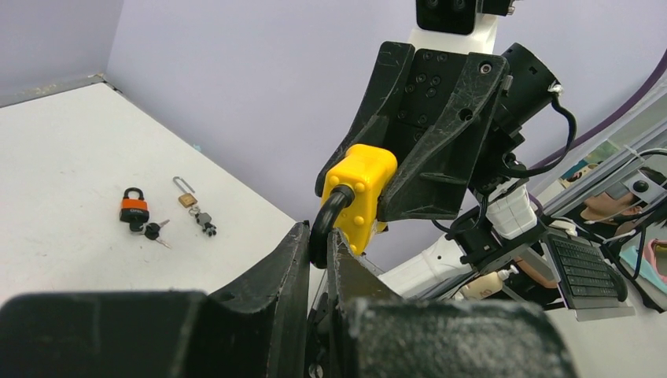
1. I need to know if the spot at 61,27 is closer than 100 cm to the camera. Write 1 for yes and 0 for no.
1
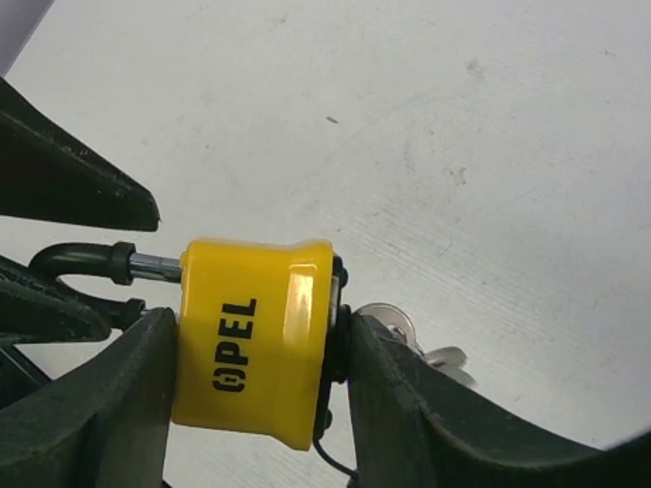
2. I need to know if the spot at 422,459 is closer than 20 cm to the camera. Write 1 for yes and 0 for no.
1
